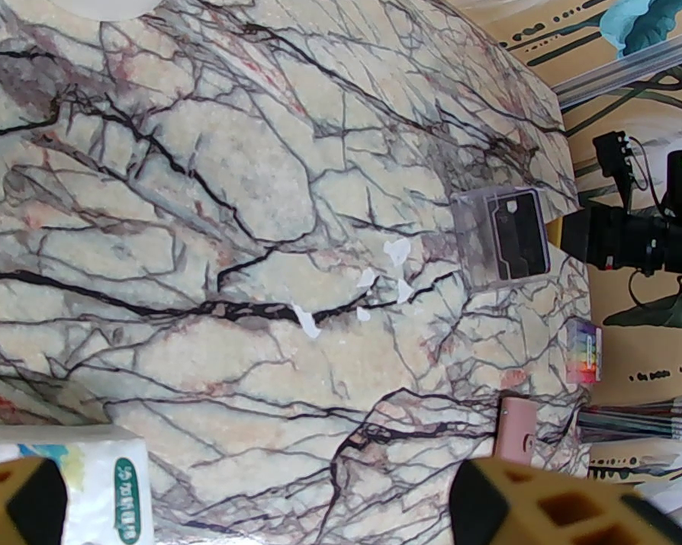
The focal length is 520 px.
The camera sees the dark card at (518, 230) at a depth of 20.3 inches.
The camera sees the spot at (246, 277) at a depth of 13.3 inches.
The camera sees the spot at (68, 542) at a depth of 7.1 inches.
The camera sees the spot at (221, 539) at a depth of 11.6 inches.
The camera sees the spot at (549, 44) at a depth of 29.5 inches.
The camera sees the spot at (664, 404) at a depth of 26.3 inches.
